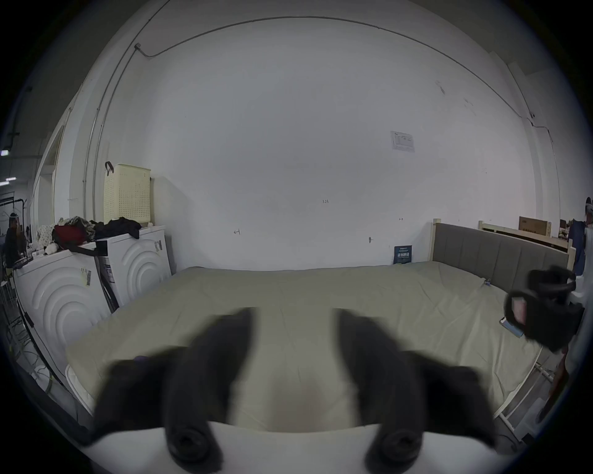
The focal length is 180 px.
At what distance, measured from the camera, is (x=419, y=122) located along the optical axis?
1058 mm

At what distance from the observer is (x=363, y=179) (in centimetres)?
115.9

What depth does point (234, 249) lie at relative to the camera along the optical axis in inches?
48.83

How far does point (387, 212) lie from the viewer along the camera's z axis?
1.195 meters

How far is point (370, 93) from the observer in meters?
1.031

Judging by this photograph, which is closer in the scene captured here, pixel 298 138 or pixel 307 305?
pixel 307 305

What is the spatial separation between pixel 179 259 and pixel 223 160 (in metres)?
0.892

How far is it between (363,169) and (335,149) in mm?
246

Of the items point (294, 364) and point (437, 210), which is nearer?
point (294, 364)

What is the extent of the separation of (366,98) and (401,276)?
136.8cm

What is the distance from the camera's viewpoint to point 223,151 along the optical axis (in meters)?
1.126

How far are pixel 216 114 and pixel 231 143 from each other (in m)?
0.329

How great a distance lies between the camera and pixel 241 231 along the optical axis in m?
1.220

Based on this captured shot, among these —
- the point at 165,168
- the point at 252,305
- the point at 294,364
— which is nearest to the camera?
the point at 294,364

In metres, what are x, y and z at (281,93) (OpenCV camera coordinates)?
(-0.119, -1.114, 1.046)

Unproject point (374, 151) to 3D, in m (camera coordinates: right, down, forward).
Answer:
(0.580, -0.646, 1.122)

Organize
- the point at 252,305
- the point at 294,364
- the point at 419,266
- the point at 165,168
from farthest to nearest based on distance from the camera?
the point at 165,168 > the point at 419,266 > the point at 252,305 > the point at 294,364

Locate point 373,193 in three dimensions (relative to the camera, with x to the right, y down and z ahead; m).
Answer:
(0.556, -0.320, 1.175)

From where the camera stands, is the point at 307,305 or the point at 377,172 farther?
the point at 377,172

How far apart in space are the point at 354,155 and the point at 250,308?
116.7 cm

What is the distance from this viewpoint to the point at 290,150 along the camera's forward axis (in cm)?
113.0

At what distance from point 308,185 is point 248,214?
470 millimetres

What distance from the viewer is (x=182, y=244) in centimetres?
124.0
